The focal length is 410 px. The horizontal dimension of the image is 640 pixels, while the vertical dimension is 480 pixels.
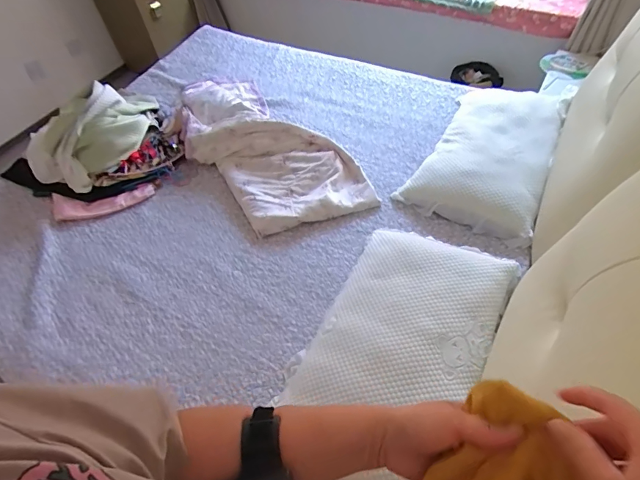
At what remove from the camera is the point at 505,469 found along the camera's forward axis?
1.147 feet

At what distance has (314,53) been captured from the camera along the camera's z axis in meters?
1.968

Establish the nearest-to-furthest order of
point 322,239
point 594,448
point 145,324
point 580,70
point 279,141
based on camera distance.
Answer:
point 594,448
point 145,324
point 322,239
point 279,141
point 580,70

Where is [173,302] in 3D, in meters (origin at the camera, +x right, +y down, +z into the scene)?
(-0.436, 0.185, 1.250)

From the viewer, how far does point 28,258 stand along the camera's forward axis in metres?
1.397

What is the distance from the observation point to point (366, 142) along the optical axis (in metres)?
1.588

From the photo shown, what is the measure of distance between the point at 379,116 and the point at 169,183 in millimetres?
855

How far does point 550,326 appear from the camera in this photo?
2.457 ft

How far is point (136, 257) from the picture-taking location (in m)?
1.338

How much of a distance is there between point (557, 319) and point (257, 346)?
2.395ft

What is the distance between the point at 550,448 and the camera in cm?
33.5

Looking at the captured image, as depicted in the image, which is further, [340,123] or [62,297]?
[340,123]

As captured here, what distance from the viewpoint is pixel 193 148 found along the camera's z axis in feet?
5.062

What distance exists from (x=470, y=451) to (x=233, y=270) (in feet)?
3.338

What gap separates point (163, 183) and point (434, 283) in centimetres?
102.7

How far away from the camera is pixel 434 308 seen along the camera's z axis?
103.6 cm

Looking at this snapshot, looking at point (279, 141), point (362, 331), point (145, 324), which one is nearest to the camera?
point (362, 331)

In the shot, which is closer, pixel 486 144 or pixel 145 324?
pixel 145 324

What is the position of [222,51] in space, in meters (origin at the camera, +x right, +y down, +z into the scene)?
(-0.468, -0.901, 1.997)

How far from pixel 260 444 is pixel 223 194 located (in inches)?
46.64

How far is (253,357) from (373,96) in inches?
46.92

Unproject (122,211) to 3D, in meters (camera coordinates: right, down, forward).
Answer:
(-0.683, -0.101, 1.459)

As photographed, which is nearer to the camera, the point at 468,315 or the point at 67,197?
the point at 468,315
